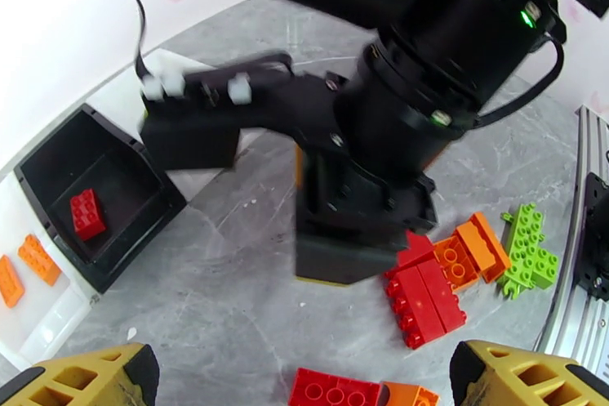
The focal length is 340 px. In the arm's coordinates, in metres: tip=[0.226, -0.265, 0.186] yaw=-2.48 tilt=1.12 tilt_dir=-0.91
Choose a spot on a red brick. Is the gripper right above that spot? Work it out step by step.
Red brick: pixel (334, 394)
Going straight down, the gripper lands at: (306, 393)
Offset right in the picture ~ 0.021 m
Offset up in the picture ~ -0.001 m
Picture right, in the arm's axes = (cos(yaw), sin(yaw)) = (cos(-2.48), sin(-2.48)) = (-0.789, -0.614)
Picture up, in the arm's axes = (-sin(yaw), cos(yaw)) = (0.614, -0.789)
Move = offset right * picture right + offset up * picture up = 0.021 * (-0.789, -0.614) + (-0.001) * (0.614, -0.789) = (-0.017, -0.012) m
New position = tip + move = (0.226, -0.265) + (-0.017, -0.012) = (0.209, -0.277) m
Length of the move = sqrt((-0.017)**2 + (-0.012)**2) = 0.021 m
Lined up (within 0.02 m)? 0.021 >= 0.02, so no
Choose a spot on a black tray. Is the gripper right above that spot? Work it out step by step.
Black tray: pixel (128, 192)
Going straight down, the gripper lands at: (306, 393)
Offset right in the picture ~ -0.197 m
Offset up in the picture ~ 0.191 m
Picture right, in the arm's axes = (cos(yaw), sin(yaw)) = (cos(-2.48), sin(-2.48)) = (-0.789, -0.614)
Picture up, in the arm's axes = (-sin(yaw), cos(yaw)) = (0.614, -0.789)
Move = offset right * picture right + offset up * picture up = -0.197 * (-0.789, -0.614) + 0.191 * (0.614, -0.789) = (0.273, -0.030) m
New position = tip + move = (0.226, -0.265) + (0.273, -0.030) = (0.499, -0.295) m
Length of the move = sqrt(0.273**2 + (-0.030)**2) = 0.275 m
Lined up (within 0.02 m)? 0.275 >= 0.02, so no
